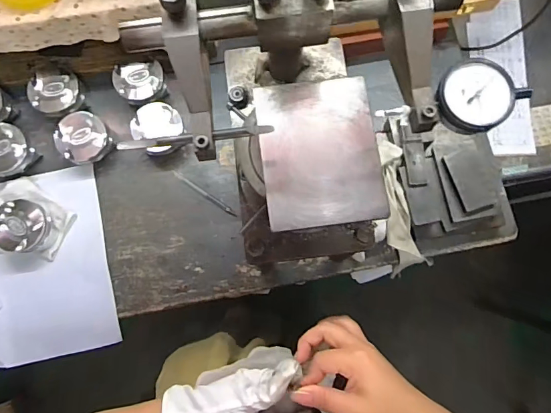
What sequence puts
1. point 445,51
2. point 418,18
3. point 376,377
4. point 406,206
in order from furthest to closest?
1. point 445,51
2. point 406,206
3. point 376,377
4. point 418,18

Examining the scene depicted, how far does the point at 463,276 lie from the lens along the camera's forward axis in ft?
4.84

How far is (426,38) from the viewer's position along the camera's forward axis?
319 mm

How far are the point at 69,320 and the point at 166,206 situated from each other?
230 mm

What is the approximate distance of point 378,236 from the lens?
65.1 centimetres

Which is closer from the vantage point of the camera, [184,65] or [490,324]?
[184,65]

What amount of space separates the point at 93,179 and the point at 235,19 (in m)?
0.46

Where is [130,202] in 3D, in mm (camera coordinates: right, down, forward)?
(-237, -7, 700)

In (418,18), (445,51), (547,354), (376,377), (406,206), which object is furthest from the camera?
(547,354)

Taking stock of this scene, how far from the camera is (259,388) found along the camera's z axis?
0.40 m

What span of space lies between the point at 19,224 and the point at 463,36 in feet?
2.72

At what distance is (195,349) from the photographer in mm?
673

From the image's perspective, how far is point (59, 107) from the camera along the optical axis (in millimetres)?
692

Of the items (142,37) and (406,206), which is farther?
(406,206)

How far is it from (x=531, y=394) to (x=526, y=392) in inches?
0.51

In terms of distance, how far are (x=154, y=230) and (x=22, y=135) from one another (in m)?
0.25

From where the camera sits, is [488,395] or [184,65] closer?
[184,65]

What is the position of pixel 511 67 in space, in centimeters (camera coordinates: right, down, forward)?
(43.6, -25.7, 79.3)

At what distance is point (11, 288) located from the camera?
67.1 centimetres

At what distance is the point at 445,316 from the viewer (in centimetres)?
147.4

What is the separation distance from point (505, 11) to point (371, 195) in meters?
0.68

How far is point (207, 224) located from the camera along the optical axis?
2.274 feet

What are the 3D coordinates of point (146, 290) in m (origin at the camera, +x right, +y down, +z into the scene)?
(-0.203, 0.132, 0.672)
